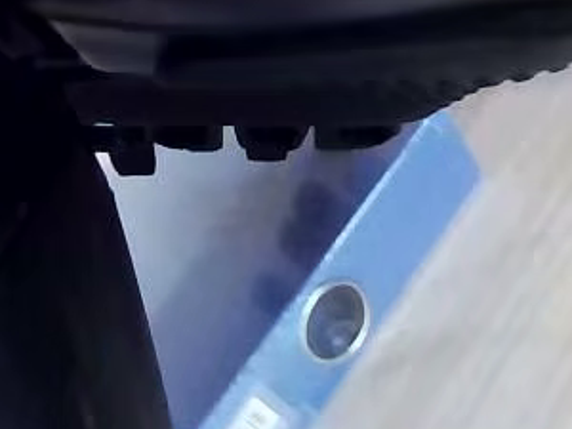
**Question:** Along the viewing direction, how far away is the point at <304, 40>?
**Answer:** approximately 5.5 cm

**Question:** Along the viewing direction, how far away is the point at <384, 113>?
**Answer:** approximately 7.1 cm

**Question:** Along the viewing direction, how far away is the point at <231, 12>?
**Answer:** approximately 5.1 cm

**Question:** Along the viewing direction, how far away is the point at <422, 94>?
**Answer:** approximately 6.7 cm

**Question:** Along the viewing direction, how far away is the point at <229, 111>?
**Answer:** approximately 7.0 cm

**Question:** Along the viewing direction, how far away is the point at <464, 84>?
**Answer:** approximately 6.5 cm

